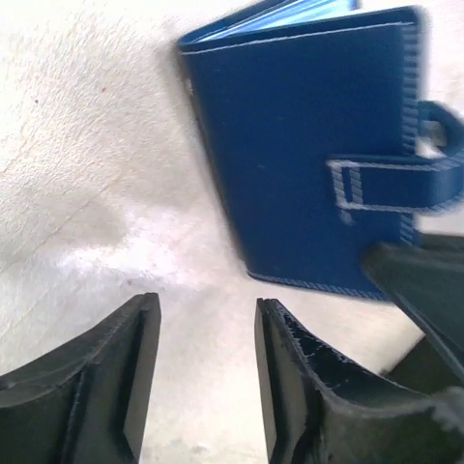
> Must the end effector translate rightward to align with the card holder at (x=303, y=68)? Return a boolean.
true
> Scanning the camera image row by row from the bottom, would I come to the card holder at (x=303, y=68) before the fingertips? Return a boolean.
False.
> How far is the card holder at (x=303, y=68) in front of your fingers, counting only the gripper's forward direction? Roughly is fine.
0.05 m forward.
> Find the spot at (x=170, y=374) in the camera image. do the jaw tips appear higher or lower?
Higher.
